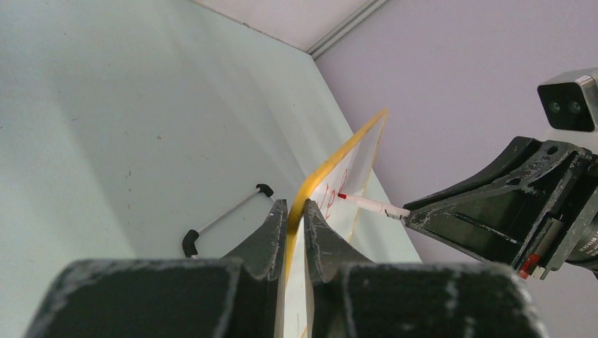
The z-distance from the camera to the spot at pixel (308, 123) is 0.62 metres.
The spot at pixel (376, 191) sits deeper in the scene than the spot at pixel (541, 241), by 0.53 metres.
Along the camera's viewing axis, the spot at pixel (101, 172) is 0.25 metres out.
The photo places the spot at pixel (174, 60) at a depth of 0.39 metres.
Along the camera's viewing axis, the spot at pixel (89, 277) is 0.03 metres out.
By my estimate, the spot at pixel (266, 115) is 0.51 metres from the camera.
